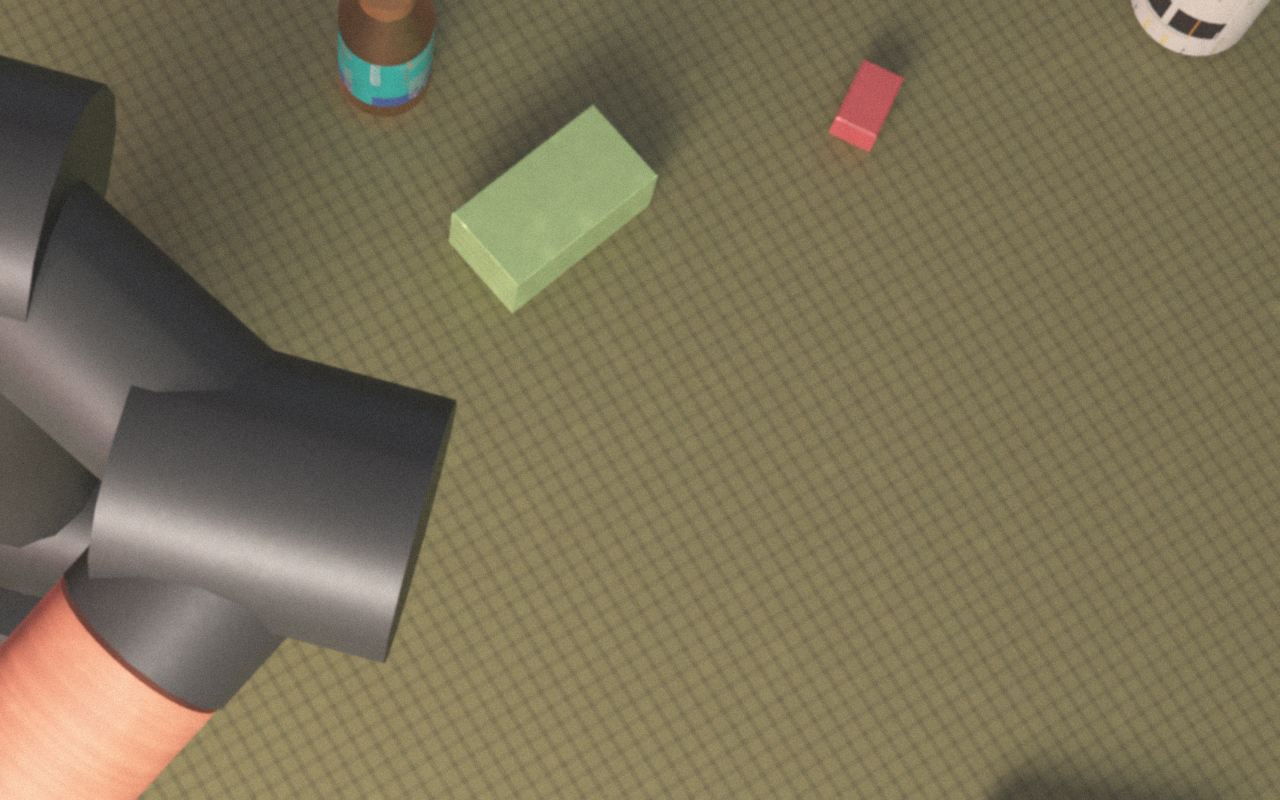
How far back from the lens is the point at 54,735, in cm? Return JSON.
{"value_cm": 90}
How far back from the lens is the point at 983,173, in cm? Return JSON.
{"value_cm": 147}
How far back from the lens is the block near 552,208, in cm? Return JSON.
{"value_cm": 139}
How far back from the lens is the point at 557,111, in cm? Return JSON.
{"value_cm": 145}
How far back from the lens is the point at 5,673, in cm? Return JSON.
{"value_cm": 91}
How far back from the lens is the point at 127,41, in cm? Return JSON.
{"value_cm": 144}
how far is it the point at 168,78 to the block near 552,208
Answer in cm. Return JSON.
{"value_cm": 23}
